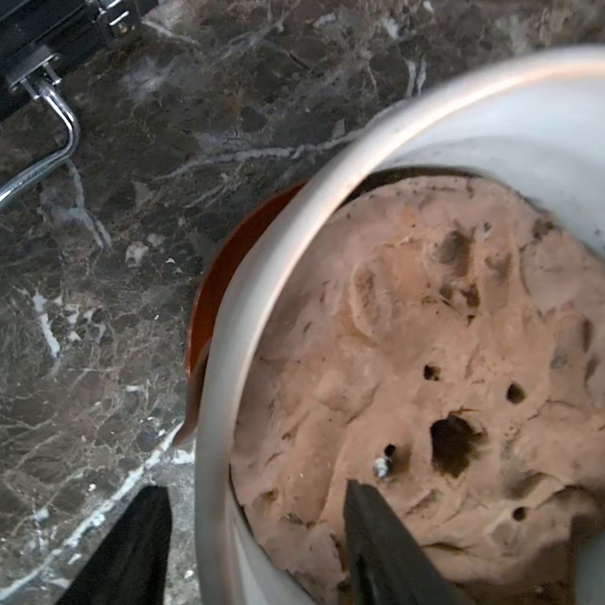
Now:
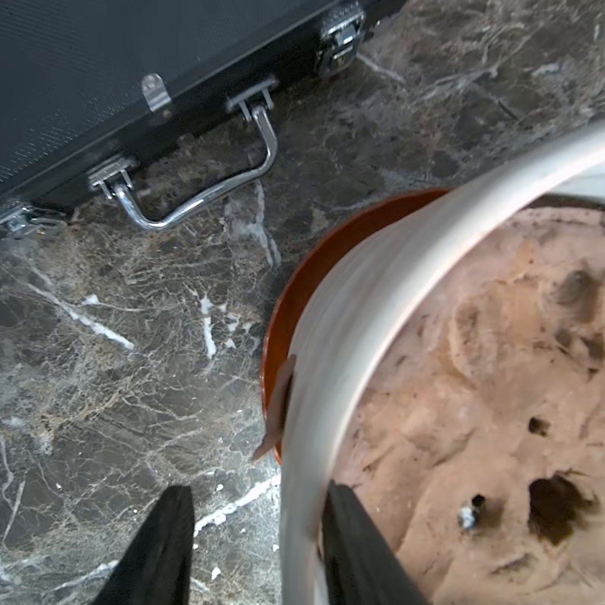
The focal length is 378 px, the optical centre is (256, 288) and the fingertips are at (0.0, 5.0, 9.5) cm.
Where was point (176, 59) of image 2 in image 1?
out of view
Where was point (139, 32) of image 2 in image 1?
out of view
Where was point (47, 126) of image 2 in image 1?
out of view
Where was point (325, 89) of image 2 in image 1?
[123, 60]
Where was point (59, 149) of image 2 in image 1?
out of view
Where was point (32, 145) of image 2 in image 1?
out of view
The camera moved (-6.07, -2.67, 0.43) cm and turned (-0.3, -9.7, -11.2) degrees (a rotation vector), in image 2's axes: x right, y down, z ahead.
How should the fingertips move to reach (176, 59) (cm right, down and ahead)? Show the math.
Match in image 1: out of view, so can't triangulate
Depth ≈ 19.0 cm
Right of the camera ≈ -4.0 cm
Down from the camera ≈ -10.8 cm
Offset = (right, down, depth) − fingertips = (-4.0, -10.8, 19.0) − (0.0, 5.0, 9.5) = (-4.0, -15.8, 9.5) cm
Between the fingers? no
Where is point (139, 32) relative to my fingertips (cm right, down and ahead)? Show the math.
Match in image 1: out of view, so can't triangulate
Depth ≈ 19.0 cm
Right of the camera ≈ -5.9 cm
Down from the camera ≈ -12.0 cm
Offset = (right, down, depth) − fingertips = (-5.9, -12.0, 19.0) − (0.0, 5.0, 9.5) = (-5.9, -17.0, 9.5) cm
Between the fingers? no
